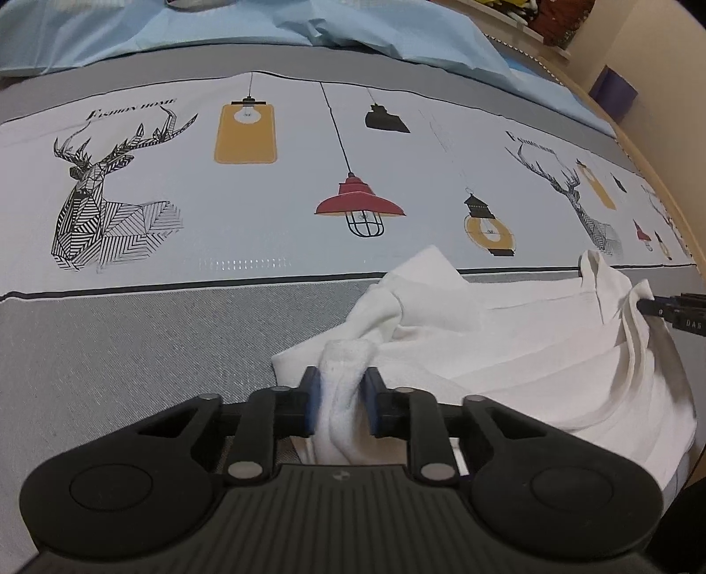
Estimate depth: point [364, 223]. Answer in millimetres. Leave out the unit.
274
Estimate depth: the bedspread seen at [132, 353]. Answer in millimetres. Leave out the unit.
179
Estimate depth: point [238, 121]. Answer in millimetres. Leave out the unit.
311
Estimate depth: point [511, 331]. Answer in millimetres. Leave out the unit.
231
